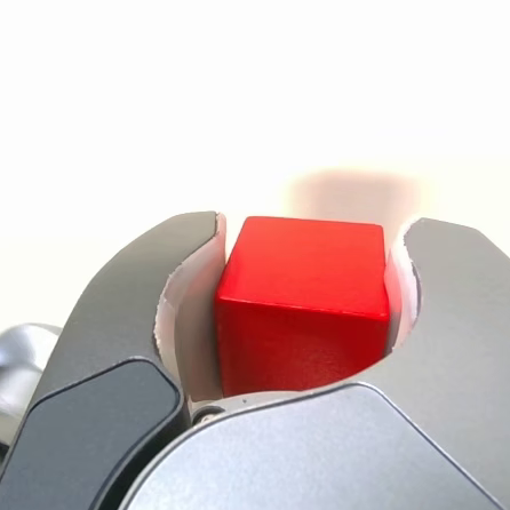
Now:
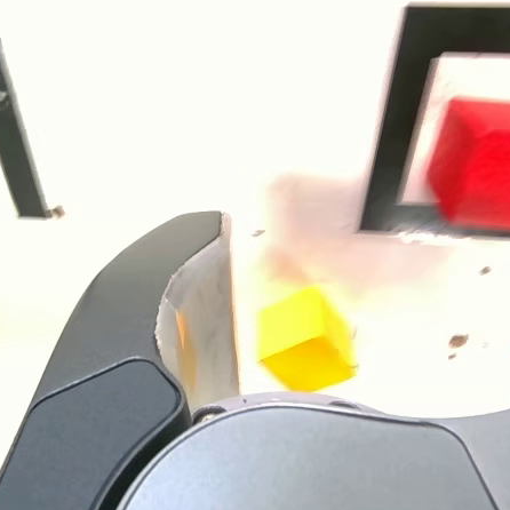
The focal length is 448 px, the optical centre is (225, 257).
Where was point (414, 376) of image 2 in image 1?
out of view
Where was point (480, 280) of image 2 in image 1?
out of view
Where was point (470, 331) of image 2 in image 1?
out of view
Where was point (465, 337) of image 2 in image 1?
out of view
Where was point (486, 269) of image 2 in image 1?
out of view
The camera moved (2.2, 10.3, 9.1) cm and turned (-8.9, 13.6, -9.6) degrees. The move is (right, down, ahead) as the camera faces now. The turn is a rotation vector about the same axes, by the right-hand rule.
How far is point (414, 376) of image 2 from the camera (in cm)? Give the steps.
Same point in image 1: out of view, so can't triangulate
Depth by eye ≈ 30.0 cm
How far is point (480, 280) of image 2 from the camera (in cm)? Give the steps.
Same point in image 1: out of view, so can't triangulate
Depth by eye ≈ 24.8 cm
